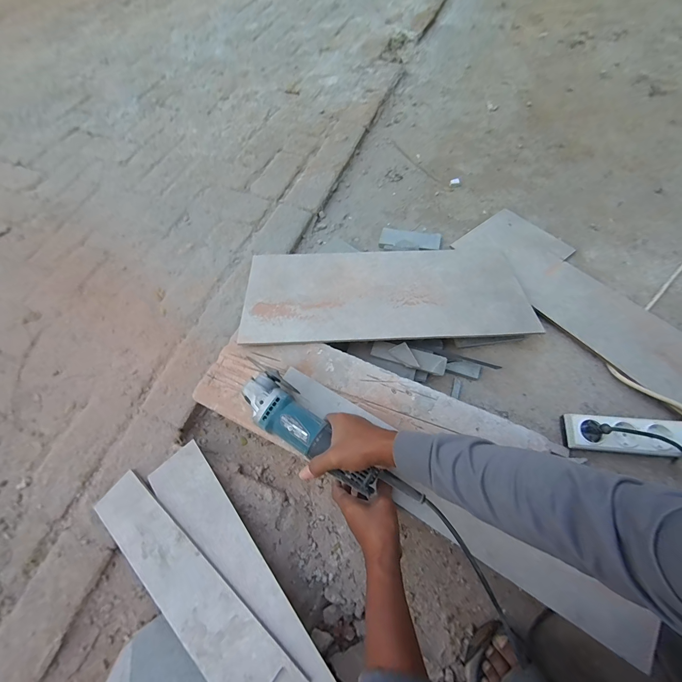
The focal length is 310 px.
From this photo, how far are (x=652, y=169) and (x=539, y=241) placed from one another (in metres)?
0.42

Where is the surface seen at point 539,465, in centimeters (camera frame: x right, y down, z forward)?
(18.7, 11.6, 29.3)

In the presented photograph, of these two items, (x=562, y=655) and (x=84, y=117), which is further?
(x=84, y=117)

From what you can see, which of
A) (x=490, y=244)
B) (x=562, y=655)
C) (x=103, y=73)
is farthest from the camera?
(x=103, y=73)

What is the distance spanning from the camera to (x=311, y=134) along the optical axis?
1039mm

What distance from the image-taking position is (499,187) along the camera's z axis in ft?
2.94

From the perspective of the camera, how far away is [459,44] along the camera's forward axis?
140.2 centimetres

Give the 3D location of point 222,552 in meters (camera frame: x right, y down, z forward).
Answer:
(-0.191, 0.342, 0.505)

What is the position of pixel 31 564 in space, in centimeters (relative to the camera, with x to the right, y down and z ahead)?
(-52.7, 38.0, 53.1)

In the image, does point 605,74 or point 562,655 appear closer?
point 562,655

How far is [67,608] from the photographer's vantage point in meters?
0.51

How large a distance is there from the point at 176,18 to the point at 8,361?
180.2 cm

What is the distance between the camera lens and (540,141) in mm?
976

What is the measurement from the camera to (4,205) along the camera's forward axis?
93.6 cm

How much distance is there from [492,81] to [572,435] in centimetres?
136.3

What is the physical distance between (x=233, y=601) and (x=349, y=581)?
184 mm

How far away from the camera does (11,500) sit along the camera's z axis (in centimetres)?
57.5

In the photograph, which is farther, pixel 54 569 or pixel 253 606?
pixel 54 569

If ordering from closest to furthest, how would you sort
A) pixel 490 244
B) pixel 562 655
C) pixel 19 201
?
pixel 562 655, pixel 490 244, pixel 19 201

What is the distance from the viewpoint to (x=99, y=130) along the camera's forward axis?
1.10m

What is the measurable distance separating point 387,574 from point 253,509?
29.1cm

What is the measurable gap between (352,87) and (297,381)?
3.990 ft

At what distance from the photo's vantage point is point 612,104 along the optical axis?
101.5 cm
